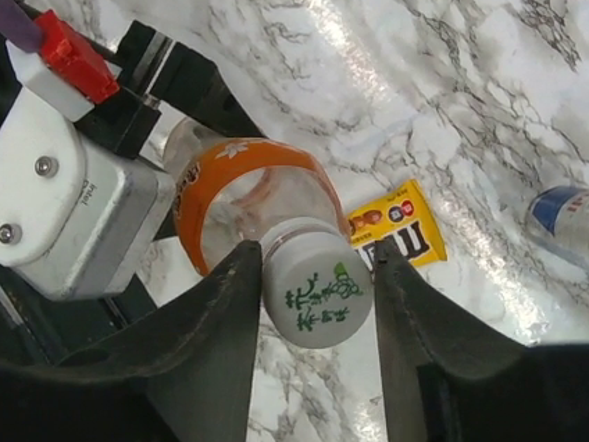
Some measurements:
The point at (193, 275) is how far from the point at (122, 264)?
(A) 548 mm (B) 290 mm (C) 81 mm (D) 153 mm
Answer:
B
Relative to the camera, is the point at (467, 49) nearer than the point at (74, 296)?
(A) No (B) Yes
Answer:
A
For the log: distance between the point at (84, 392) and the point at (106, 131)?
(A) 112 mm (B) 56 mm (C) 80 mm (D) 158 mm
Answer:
A
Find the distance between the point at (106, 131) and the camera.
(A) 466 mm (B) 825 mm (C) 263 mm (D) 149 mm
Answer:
D
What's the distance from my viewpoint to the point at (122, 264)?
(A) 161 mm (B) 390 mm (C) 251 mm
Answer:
A
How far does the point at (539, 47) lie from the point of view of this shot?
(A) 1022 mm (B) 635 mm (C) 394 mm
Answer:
C
